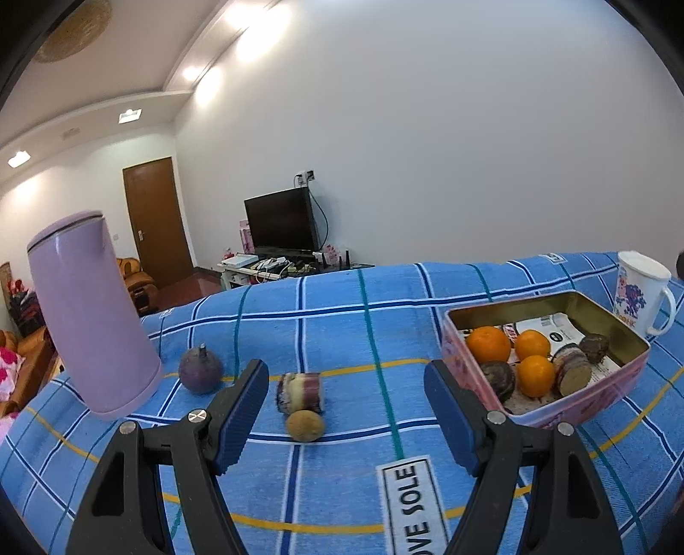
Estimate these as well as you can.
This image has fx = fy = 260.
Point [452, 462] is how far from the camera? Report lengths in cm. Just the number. 14.2
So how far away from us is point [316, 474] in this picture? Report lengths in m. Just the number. 0.154
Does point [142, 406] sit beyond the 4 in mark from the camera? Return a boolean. True
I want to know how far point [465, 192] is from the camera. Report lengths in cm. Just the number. 110.1
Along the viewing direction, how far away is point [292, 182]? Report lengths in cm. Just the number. 182.7
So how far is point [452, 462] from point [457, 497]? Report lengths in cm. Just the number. 2.9
